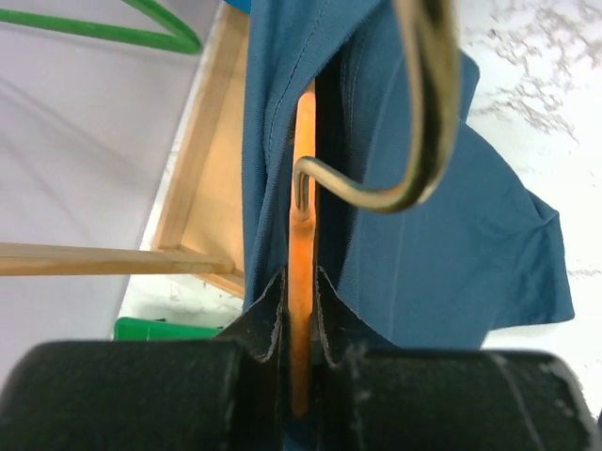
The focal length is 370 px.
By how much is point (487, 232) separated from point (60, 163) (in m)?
0.575

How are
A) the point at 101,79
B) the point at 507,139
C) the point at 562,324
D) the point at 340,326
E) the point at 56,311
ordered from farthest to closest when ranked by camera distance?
the point at 56,311 > the point at 101,79 > the point at 507,139 > the point at 562,324 > the point at 340,326

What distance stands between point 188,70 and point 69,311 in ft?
1.536

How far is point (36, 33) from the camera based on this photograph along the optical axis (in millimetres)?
460

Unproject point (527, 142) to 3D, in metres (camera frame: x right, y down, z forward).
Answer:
(0.260, -0.100, 0.430)

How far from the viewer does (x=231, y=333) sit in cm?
8.2

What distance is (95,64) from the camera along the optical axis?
530mm

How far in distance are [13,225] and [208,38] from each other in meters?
0.444

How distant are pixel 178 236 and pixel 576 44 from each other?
0.611 metres

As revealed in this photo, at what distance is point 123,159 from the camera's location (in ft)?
2.015

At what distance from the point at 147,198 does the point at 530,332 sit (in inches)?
24.87

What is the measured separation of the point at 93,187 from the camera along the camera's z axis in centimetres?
58.5

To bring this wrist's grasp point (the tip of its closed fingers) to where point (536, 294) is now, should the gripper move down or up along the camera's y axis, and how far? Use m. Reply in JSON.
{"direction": "down", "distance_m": 0.053}

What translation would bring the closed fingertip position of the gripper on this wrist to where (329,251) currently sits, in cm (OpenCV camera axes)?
(1.2, -0.8, 1.7)

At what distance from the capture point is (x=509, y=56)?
44.8 cm

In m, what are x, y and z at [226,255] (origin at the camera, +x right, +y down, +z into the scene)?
(-0.129, 0.046, 0.594)

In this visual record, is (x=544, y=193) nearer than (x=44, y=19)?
Yes

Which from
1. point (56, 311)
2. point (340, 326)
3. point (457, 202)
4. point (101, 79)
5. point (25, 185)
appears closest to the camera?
point (340, 326)

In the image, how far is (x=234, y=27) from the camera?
1.989ft

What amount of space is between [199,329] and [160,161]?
327mm

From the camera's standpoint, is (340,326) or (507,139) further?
(507,139)

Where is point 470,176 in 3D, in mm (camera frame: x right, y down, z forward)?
(160, -49, 357)

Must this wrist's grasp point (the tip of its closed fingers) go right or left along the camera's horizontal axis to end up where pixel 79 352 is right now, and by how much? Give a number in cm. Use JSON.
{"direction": "left", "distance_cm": 2.0}

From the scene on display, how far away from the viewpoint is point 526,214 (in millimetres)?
374

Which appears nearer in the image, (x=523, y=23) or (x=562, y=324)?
(x=562, y=324)

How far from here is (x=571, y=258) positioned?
40.0 cm

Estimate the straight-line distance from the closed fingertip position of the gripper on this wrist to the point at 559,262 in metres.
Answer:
0.348
